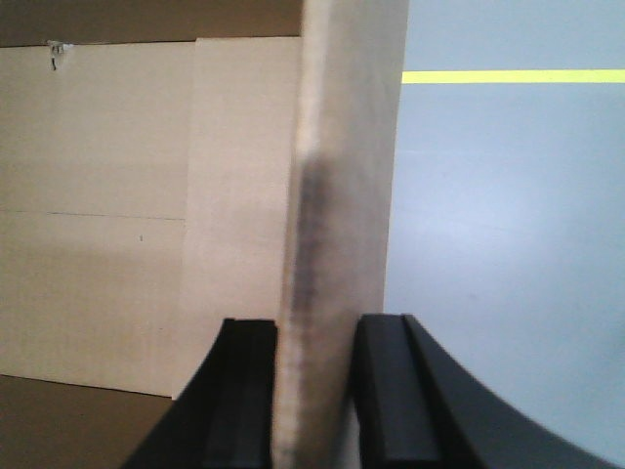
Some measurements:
point (154,294) range from camera = 0.35 meters
the box at (117,196) depth estimate = 0.37 meters
the box at (117,196) → point (154,294) length = 0.08 meters
front-most of point (385,217), point (385,321) = point (385,321)
estimated depth of point (304,159) = 0.08 meters
